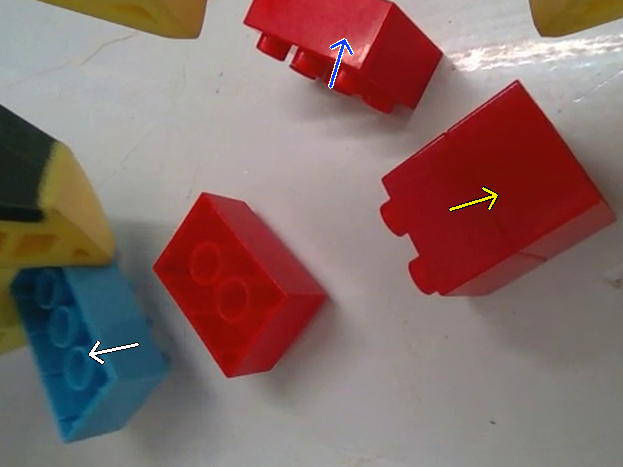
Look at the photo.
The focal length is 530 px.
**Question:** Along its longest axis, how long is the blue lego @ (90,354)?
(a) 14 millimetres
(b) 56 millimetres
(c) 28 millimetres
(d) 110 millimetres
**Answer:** b

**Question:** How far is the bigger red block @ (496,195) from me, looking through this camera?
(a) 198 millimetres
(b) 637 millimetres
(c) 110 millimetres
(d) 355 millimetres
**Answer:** c

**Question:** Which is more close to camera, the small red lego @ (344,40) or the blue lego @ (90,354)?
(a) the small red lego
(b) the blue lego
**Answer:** a

